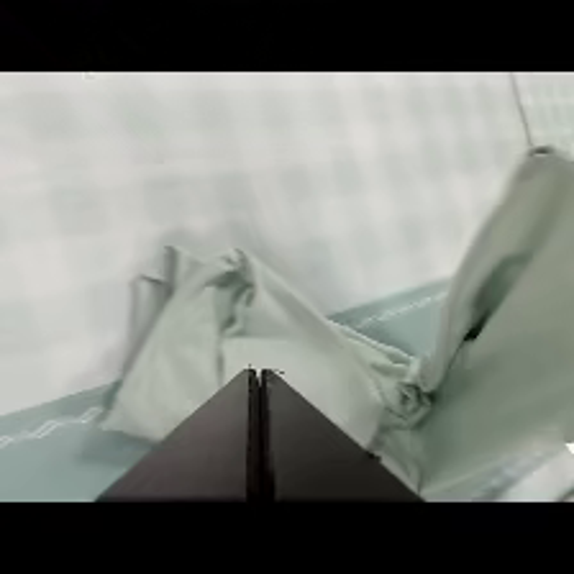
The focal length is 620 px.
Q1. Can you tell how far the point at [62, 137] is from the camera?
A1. roughly 19.1 inches

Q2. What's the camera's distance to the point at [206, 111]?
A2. roughly 22.4 inches

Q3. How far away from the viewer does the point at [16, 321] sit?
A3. roughly 17.5 inches

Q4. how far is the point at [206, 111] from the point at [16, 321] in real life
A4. roughly 10.2 inches

